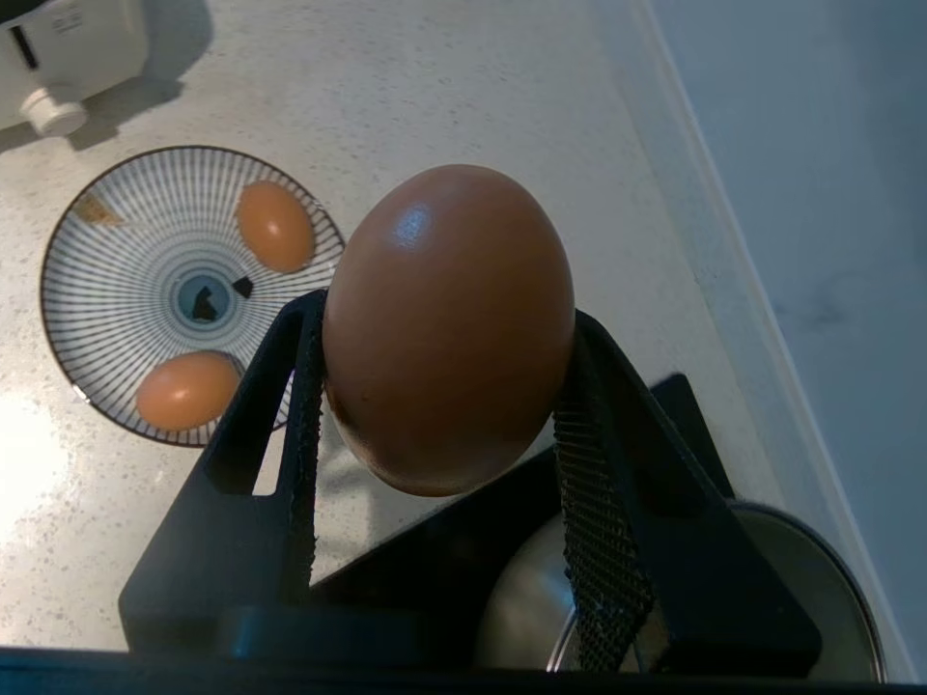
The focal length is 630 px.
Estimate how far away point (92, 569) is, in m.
0.37
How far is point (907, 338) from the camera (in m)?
0.42
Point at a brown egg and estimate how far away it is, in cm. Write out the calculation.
Pixel: (274, 225)
Edge pixels: (254, 184), (297, 270)
Apparent size = √((297 − 254)² + (270 − 184)²) = 96 px
Physical size ≈ 5.6 cm
Distance = focal length × physical size ÷ apparent size = 630 × 5.6 ÷ 96 = 36.8 cm
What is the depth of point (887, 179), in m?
0.39
